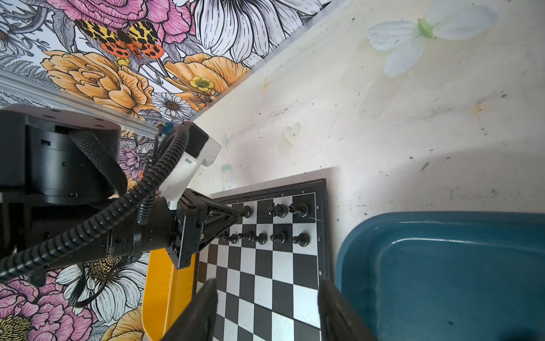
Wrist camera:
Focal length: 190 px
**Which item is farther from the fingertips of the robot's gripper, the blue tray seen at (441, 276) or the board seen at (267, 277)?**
board

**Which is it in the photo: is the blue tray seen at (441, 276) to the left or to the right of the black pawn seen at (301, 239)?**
right

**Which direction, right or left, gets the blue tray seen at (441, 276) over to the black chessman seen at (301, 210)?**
left

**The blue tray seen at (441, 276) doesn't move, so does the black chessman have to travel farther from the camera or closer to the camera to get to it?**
closer

